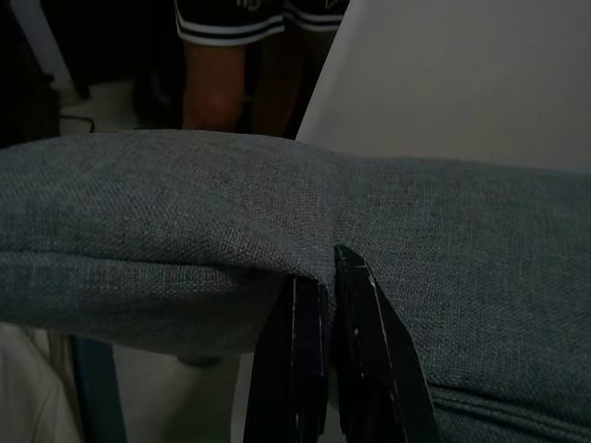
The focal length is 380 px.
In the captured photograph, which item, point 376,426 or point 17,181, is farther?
point 17,181

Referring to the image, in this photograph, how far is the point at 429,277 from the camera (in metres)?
0.111

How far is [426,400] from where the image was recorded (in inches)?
2.53

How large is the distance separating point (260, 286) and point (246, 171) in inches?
1.39

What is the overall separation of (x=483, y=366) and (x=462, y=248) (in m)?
0.039

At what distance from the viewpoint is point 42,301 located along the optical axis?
0.083 m

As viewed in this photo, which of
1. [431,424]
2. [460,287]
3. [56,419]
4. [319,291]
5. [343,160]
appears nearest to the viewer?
[431,424]

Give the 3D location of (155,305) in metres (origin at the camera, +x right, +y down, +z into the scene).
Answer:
(-0.033, 0.020, 0.089)

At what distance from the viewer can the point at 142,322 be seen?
0.096 m

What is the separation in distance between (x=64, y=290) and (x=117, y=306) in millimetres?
12

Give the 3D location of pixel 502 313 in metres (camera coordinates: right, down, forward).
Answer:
(0.055, 0.025, 0.100)

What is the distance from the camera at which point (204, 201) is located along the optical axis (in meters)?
0.092

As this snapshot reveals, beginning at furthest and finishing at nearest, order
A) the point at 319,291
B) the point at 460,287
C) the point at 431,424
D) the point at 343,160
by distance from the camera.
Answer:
the point at 343,160
the point at 460,287
the point at 319,291
the point at 431,424

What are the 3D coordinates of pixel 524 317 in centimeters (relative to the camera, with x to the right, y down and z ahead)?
(6.0, 2.6, 9.9)

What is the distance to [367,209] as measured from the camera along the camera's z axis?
13.1cm

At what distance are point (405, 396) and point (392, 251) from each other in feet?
0.191

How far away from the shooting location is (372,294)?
0.273 ft

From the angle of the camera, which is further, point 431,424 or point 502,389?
point 502,389

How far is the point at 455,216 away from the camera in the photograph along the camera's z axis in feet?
0.416

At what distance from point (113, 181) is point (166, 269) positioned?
1.02 inches

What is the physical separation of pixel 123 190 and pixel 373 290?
6.2 centimetres

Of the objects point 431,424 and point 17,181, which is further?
point 17,181

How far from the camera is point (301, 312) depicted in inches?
3.04
